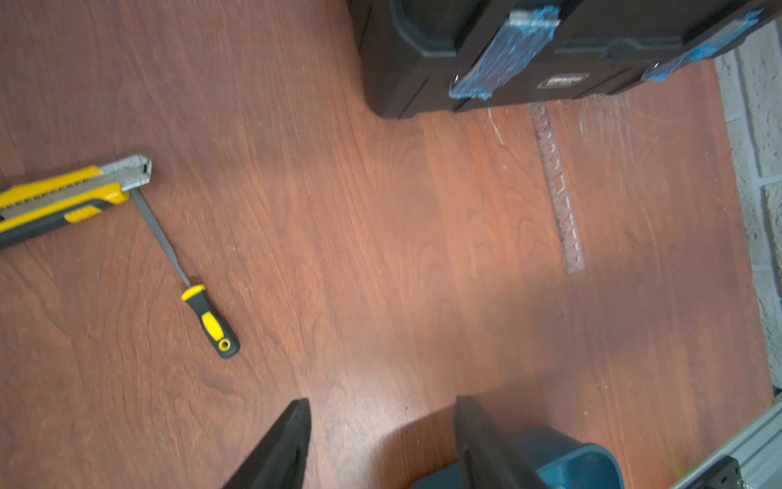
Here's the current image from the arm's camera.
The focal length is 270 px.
If the rule is 'grab the yellow-handled screwdriver at pixel x=218, y=331 unless it is closer to the camera than the ruler at pixel x=541, y=123', should the yellow-handled screwdriver at pixel x=218, y=331 be grabbed? no
If the camera faces along -z, as in OpenGL, which would have the larger z coordinate, the ruler at pixel x=541, y=123 or the yellow-handled screwdriver at pixel x=218, y=331? the yellow-handled screwdriver
In the image, which direction should the yellow-handled screwdriver at pixel x=218, y=331 be nudged to increase its distance from the ruler at pixel x=541, y=123, right or left? left
Suppose the ruler at pixel x=541, y=123 gets packed so it sits right over the yellow-handled screwdriver at pixel x=218, y=331. In the photo, does the ruler at pixel x=541, y=123 move left or right? left
